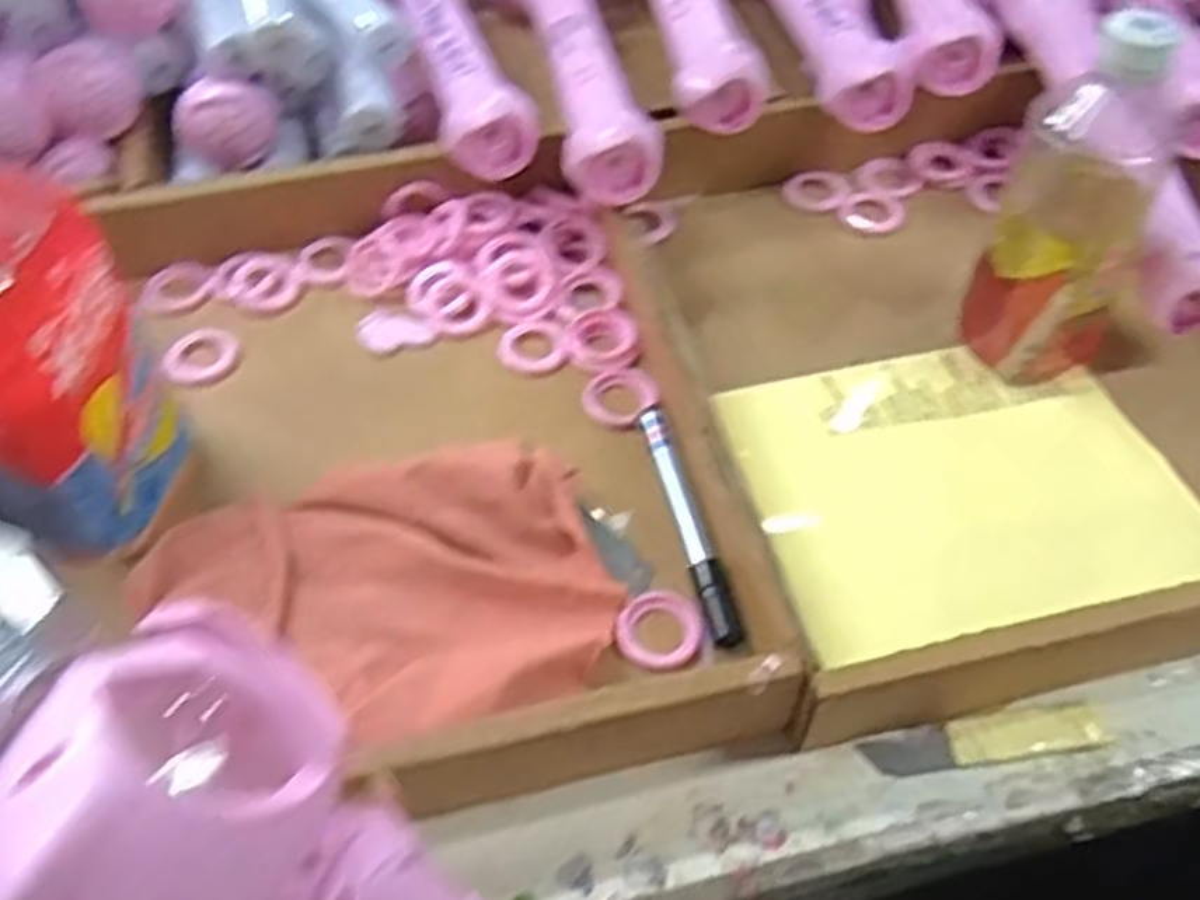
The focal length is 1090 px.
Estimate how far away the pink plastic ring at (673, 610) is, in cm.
48.9
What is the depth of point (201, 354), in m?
0.597
